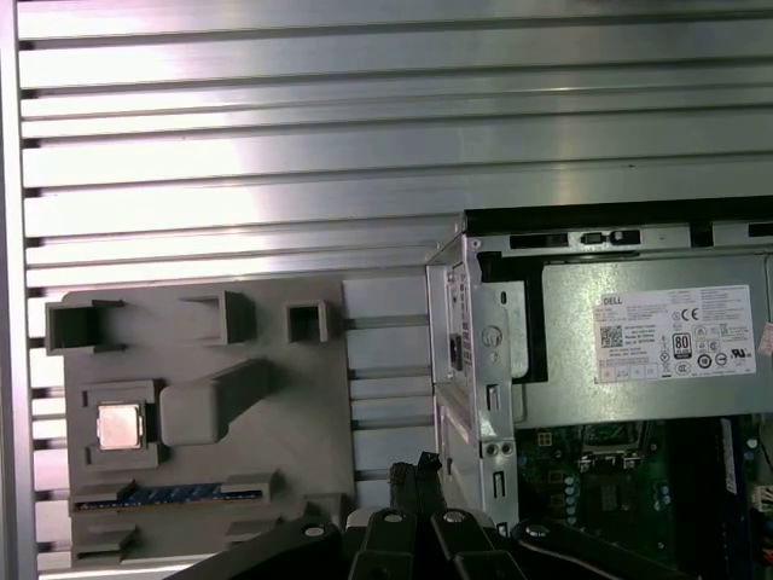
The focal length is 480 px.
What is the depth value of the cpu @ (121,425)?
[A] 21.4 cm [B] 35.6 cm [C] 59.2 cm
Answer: B
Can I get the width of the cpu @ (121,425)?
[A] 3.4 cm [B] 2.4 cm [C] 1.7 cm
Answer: A
